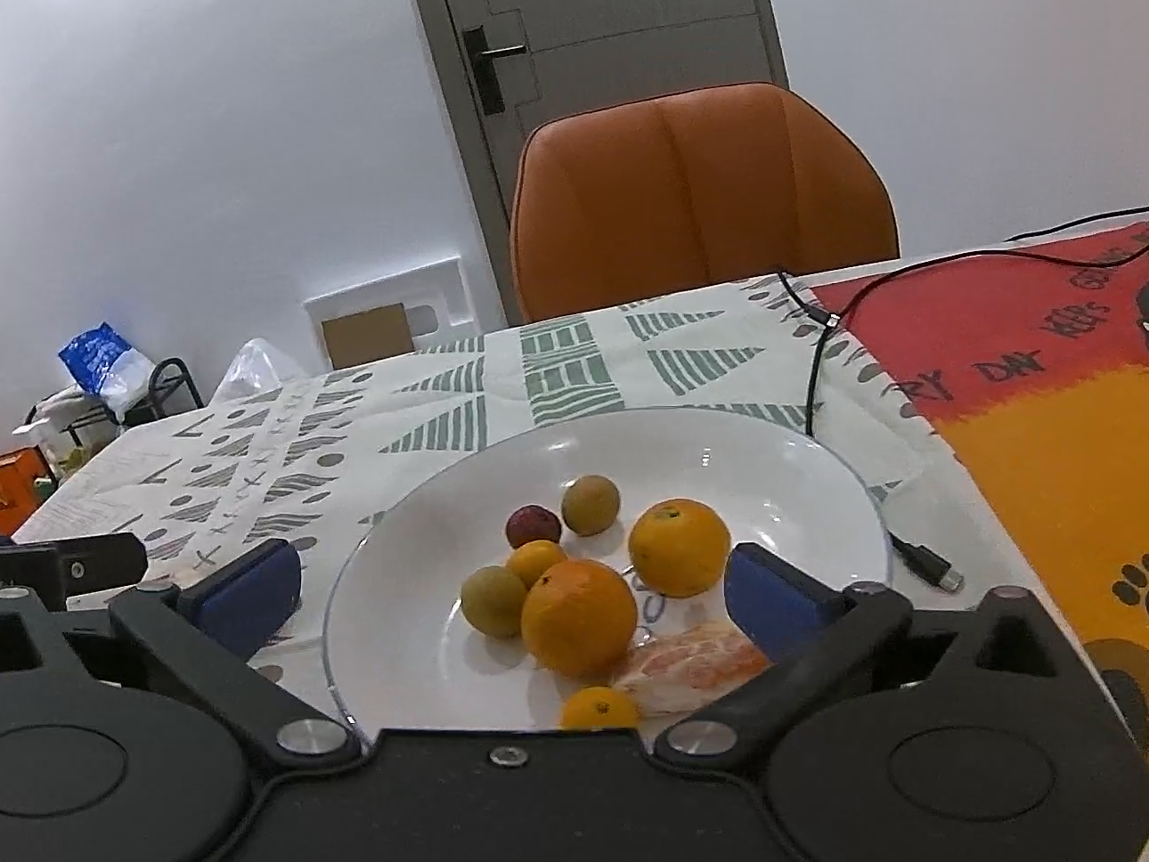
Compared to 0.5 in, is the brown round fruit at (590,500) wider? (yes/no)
Yes.
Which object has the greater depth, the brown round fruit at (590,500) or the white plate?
The brown round fruit.
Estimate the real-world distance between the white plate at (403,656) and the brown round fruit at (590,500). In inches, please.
4.2 in.
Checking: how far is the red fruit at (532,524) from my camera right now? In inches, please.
11.0 in.
